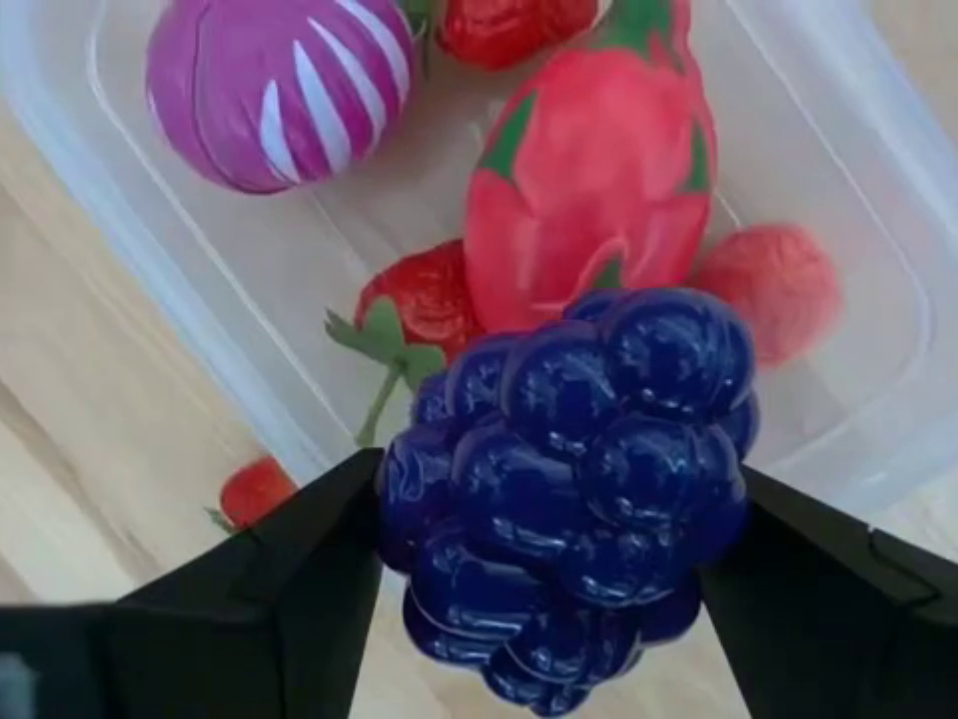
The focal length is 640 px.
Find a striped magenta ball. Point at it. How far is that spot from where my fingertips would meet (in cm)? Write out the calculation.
Where the fingertips would meet: pixel (531, 474), depth: about 10.9 cm
Striped magenta ball: pixel (278, 72), depth: about 11.5 cm
Ahead = object depth - fingertip depth = 11.5 - 10.9 = 0.6 cm
Right of the fingertips: about -4.5 cm
Down from the fingertips: about -7.1 cm
Distance = sqrt(ahead^2 + right^2 + down^2) = sqrt(0.6^2 + (-4.5)^2 + (-7.1)^2) = 8.4 cm
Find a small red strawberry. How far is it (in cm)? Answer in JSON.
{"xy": [260, 488], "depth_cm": 17.7}
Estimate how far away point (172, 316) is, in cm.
12.5
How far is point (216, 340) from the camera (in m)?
0.126
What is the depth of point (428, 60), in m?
0.156
